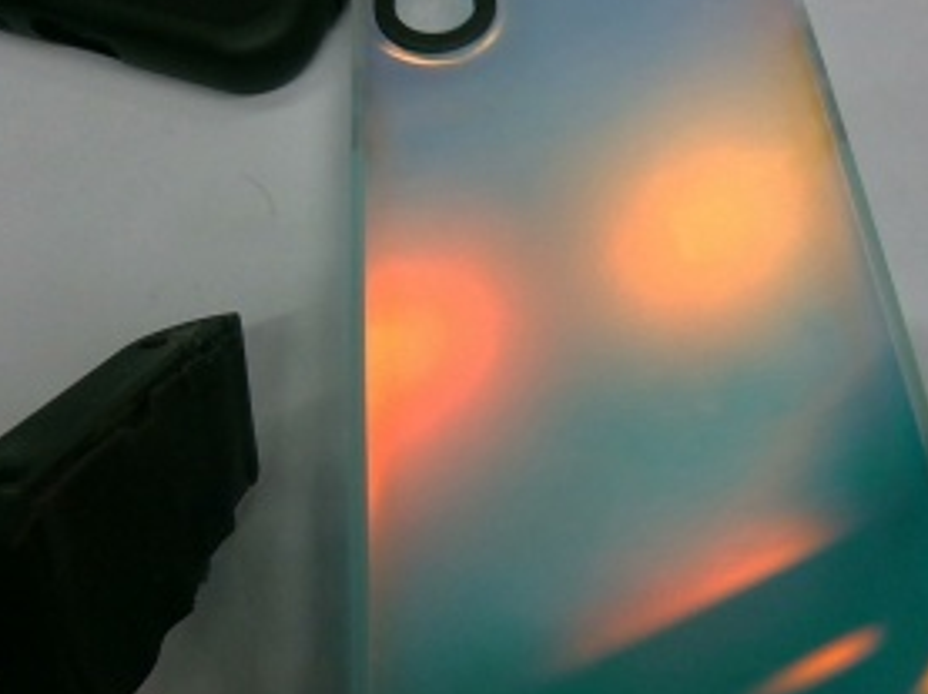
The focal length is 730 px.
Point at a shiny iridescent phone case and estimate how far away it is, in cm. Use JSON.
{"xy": [661, 528], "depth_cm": 8.3}
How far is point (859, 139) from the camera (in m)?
0.120
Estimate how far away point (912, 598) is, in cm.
8.0
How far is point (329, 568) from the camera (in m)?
0.094
